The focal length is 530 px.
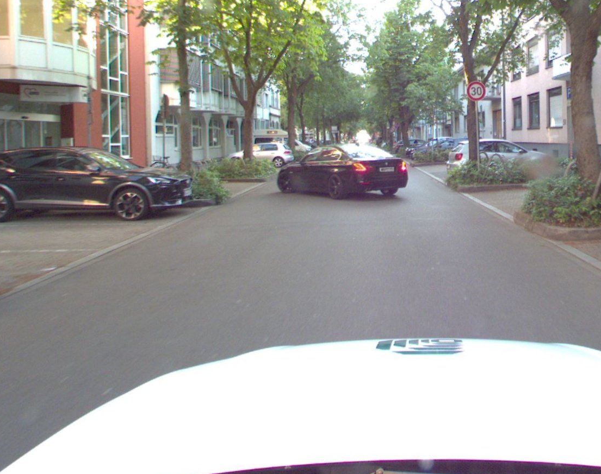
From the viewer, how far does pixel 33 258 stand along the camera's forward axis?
8.53 meters

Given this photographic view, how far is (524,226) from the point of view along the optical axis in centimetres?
846

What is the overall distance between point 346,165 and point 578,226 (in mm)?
7140

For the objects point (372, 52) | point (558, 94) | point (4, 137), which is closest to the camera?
point (4, 137)

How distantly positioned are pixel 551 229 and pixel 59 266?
6.88 m

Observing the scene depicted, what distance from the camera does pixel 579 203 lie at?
7.35 m

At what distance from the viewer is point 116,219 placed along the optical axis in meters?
12.3

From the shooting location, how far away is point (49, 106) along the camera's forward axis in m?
21.3

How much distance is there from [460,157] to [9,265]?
13444 mm

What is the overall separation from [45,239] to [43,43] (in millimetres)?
9724

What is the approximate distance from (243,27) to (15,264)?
538 inches

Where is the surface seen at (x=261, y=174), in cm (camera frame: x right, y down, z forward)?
(-132, -253, 2157)

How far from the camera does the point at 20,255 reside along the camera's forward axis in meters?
8.81

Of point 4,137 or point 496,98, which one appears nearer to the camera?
point 4,137

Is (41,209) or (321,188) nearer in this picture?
(41,209)

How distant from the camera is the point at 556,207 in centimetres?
773

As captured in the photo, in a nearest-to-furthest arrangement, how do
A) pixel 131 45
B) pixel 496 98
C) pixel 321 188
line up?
pixel 321 188, pixel 131 45, pixel 496 98

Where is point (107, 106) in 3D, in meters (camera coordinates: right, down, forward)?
(-7.86, -5.62, 23.94)

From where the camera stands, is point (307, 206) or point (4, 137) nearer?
point (307, 206)

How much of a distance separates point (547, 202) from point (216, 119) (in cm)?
3455

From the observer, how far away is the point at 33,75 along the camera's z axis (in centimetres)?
1714

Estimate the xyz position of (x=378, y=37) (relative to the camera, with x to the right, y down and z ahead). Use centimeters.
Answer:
(500, -1242, 3159)

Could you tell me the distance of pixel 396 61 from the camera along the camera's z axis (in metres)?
38.4
